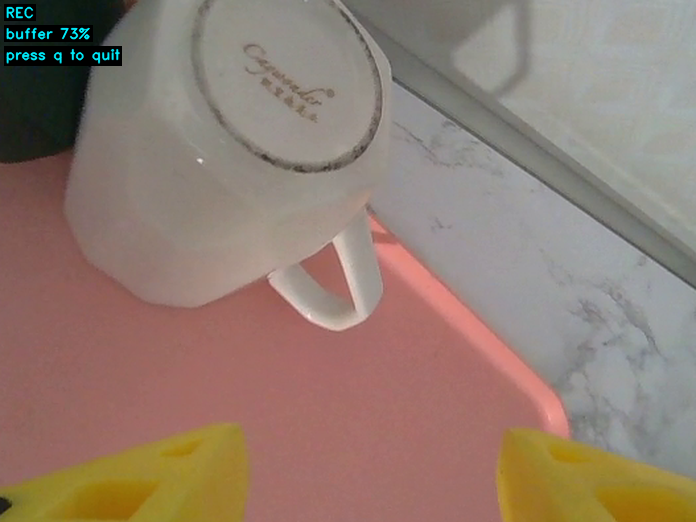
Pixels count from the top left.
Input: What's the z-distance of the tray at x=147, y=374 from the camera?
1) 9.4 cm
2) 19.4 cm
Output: 2) 19.4 cm
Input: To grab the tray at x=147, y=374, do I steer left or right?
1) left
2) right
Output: 1) left
